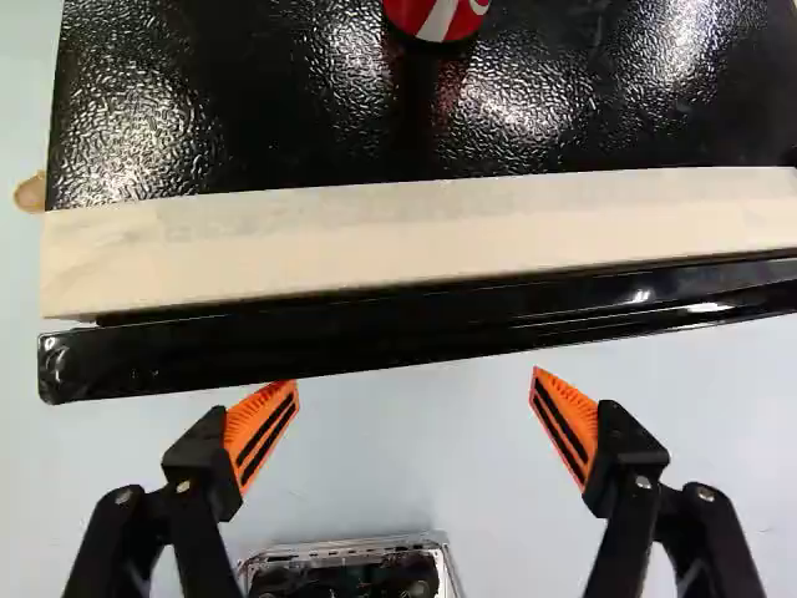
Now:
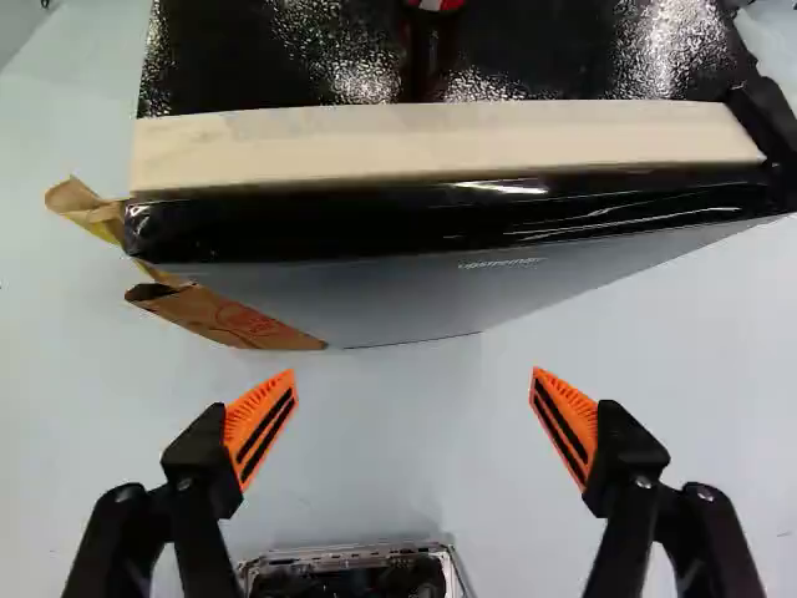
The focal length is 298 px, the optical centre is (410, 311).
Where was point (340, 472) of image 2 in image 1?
[337, 472]
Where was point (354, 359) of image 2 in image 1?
hidden
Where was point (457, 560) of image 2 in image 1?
[449, 558]
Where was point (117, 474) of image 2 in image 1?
[115, 472]
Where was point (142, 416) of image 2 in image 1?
[136, 417]
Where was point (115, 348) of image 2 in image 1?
hidden
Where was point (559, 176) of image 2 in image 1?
[587, 277]
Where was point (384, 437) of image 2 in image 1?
[380, 438]
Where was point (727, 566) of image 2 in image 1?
on the gripper
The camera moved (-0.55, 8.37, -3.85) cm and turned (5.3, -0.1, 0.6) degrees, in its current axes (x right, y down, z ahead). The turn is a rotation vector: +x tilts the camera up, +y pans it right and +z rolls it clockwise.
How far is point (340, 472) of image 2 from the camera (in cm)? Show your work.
Match in image 1: (337, 472)
Lens distortion: small
Without the rotation = (337, 472) rotated by (-5.3, 0.1, -0.6) degrees = (335, 510)
Disparity in y = 510 - 472 = 38 px
Pixels from centre = 510 - 311 = 199 px
Depth = (focal length × move down - pixels from centre × move ahead) / disparity = (298 × 8.37 - 199 × (-3.85)) / 38 = (2494.26 - (-766.15)) / 38 = 3260.41 / 38 = 85.8 cm
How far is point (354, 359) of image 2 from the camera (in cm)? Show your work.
Match in image 1: hidden, so can't triangulate
Depth ≈ 94.2 cm
